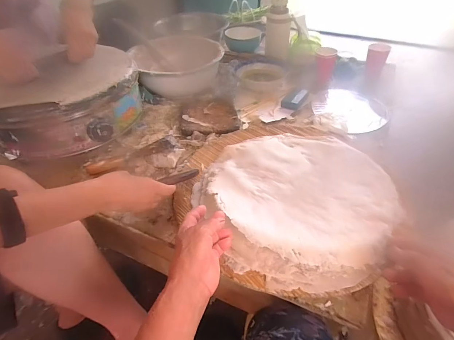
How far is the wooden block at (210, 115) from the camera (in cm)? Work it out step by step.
Edge pixels: (179, 119), (237, 116)
Real size: about 15.4 cm
Apparent size = sqrt((237 - 179)^2 + (119 - 116)^2) = 58 px
Focal length: about 280 px
Depth = focal length * real size / apparent size = 280 * 15.4 / 58 = 74.3 cm
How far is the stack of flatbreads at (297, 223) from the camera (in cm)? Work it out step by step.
Edge pixels: (191, 203), (401, 204)
Real size: about 38.5 cm
Apparent size = sqrt((401 - 191)^2 + (204 - 203)^2) = 210 px
Depth = focal length * real size / apparent size = 280 * 38.5 / 210 = 51.3 cm
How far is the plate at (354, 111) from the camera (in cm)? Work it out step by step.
Edge pixels: (312, 100), (386, 123)
Real size: about 21.7 cm
Apparent size = sqrt((386 - 312)^2 + (123 - 100)^2) = 77 px
Depth = focal length * real size / apparent size = 280 * 21.7 / 77 = 78.9 cm
